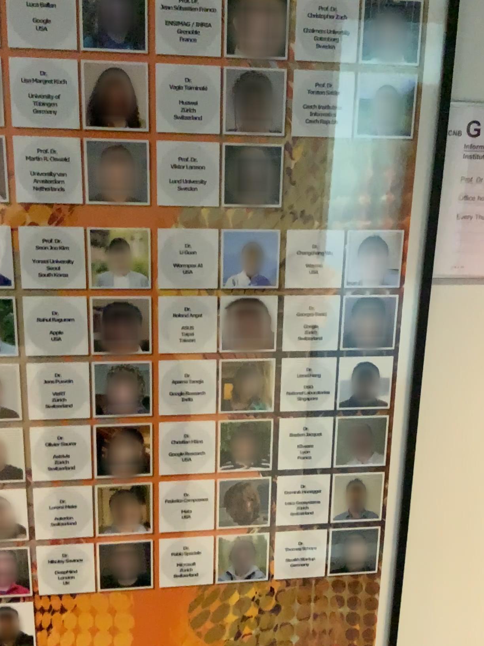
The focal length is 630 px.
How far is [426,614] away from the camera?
94cm

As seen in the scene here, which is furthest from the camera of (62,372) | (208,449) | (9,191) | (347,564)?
(347,564)

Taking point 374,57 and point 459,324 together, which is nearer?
point 374,57

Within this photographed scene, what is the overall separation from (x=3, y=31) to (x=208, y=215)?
0.29 m

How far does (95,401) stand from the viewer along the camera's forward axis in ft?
2.52

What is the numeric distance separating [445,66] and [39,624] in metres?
0.86

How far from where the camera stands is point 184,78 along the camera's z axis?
2.26 feet

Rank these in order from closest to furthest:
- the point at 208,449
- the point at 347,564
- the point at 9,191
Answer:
the point at 9,191 → the point at 208,449 → the point at 347,564

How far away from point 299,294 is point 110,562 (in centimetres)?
42

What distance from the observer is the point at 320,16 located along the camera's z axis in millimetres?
694

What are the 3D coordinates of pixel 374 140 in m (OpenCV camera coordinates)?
(0.15, -0.21, 0.74)

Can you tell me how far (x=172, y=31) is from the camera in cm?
68

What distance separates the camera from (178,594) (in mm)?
845

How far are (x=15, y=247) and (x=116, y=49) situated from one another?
0.80 ft

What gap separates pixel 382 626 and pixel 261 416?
384 mm

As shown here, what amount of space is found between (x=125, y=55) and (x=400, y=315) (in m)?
0.44

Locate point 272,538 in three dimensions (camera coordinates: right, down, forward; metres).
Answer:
(0.04, 0.29, 0.85)

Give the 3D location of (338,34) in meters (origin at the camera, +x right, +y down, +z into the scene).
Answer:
(0.11, -0.32, 0.70)

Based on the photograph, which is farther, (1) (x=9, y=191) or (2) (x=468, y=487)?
(2) (x=468, y=487)

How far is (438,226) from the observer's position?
2.60 ft

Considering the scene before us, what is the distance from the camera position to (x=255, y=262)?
0.75 metres

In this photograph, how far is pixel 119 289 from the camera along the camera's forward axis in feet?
2.42

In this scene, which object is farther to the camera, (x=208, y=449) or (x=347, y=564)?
(x=347, y=564)
